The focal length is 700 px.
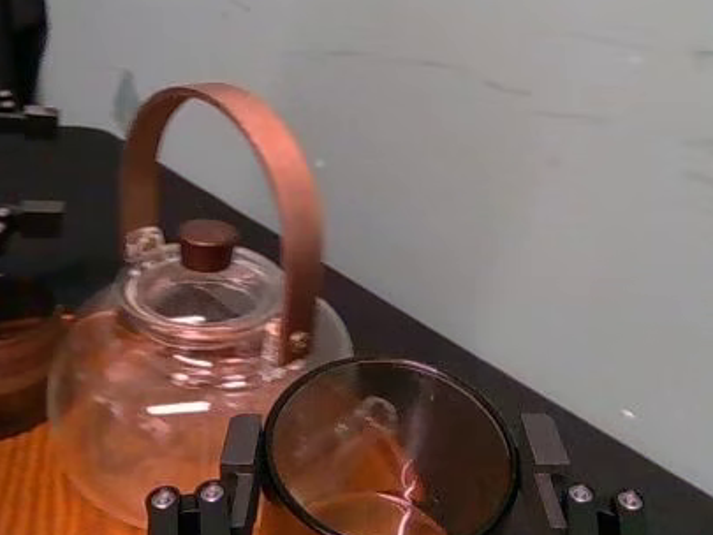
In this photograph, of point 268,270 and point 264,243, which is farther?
point 264,243

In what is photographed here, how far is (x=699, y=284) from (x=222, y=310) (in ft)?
0.814

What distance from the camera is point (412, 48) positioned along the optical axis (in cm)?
47.7

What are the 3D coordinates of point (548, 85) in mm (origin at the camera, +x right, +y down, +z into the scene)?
(114, -109, 406)

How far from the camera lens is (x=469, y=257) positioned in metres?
0.478

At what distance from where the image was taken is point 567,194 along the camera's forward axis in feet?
1.350

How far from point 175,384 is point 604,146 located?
0.264 m

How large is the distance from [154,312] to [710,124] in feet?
0.935

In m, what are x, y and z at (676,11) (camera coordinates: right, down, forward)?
(0.163, -0.130, 0.342)

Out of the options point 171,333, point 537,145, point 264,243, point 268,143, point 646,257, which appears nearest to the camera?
point 268,143

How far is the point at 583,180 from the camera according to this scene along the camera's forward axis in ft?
1.317

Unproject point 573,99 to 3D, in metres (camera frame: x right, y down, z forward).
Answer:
(0.126, -0.098, 0.396)

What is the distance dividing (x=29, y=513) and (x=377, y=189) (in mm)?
320

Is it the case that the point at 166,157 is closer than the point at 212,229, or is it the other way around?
the point at 212,229

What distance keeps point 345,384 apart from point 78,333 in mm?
179

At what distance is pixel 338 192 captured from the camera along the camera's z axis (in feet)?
1.860

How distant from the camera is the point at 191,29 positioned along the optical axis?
0.682 metres

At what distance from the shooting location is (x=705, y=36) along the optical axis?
0.335 m

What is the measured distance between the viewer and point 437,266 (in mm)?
503

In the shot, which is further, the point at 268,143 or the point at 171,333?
the point at 171,333

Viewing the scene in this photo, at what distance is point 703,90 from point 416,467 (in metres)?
0.254

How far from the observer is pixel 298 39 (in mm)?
564

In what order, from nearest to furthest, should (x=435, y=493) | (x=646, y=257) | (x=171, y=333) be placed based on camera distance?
(x=435, y=493) → (x=171, y=333) → (x=646, y=257)
